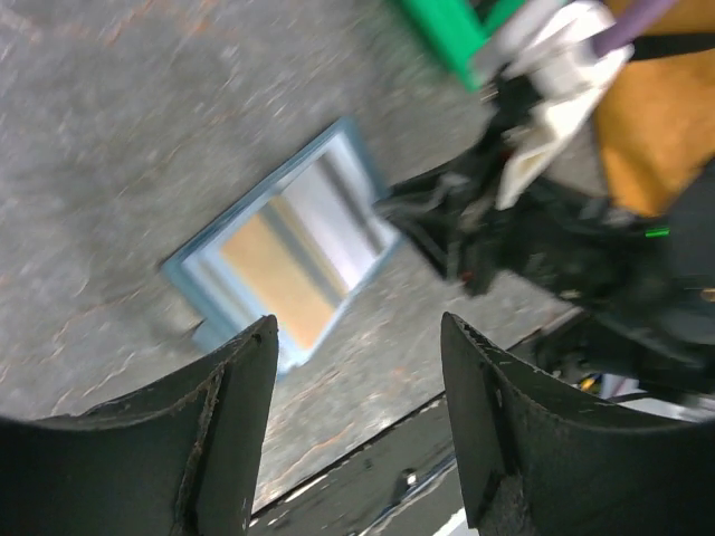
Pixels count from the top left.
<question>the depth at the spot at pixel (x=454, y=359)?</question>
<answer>roughly 12.5 centimetres</answer>
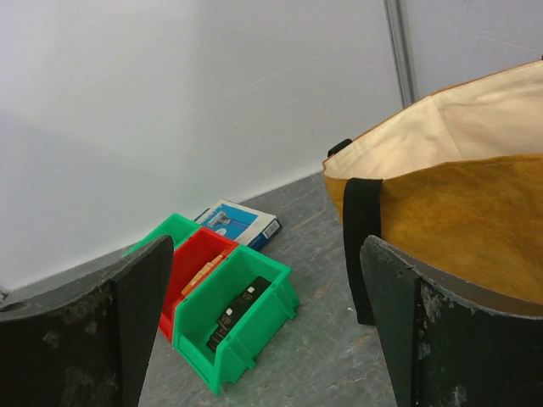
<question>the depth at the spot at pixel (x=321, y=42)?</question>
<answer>roughly 65.8 centimetres</answer>
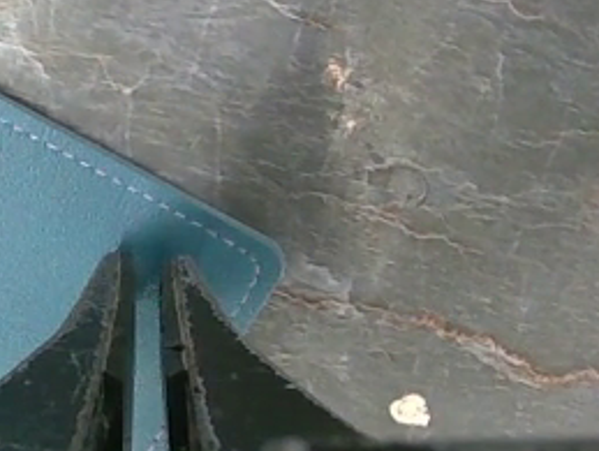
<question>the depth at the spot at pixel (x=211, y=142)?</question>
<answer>roughly 14.9 centimetres</answer>
